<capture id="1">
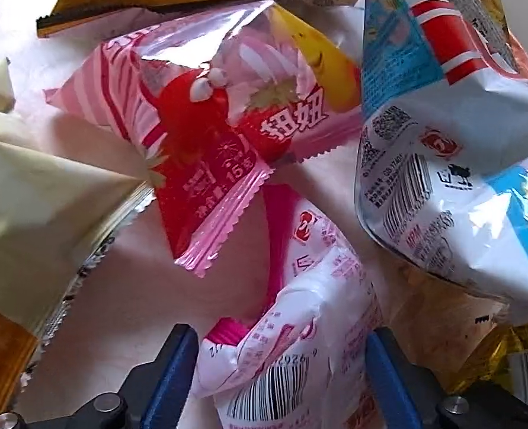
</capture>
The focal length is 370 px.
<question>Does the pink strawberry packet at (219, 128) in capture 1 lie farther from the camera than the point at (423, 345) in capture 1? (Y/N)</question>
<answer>N</answer>
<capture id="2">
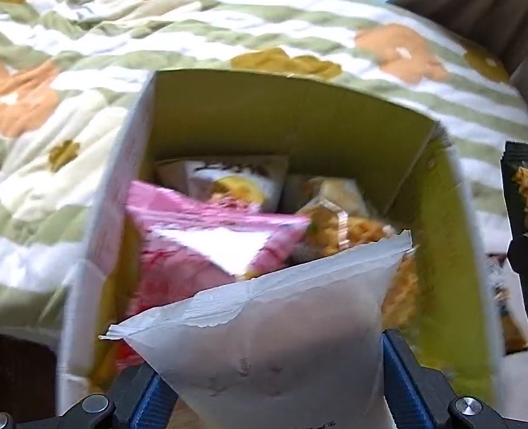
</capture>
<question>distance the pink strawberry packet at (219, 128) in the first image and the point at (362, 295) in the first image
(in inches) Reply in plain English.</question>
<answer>Roughly 2.7 inches.</answer>
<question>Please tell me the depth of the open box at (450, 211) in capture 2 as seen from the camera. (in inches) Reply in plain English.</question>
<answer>10.4 inches or so.</answer>
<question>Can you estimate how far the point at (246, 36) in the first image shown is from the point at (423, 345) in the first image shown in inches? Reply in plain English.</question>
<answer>5.6 inches</answer>
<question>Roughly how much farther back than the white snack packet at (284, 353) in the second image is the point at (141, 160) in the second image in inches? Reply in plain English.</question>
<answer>Roughly 6.9 inches farther from the camera.</answer>
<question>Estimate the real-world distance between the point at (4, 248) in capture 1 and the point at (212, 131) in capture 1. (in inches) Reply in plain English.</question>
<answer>About 2.9 inches apart.</answer>
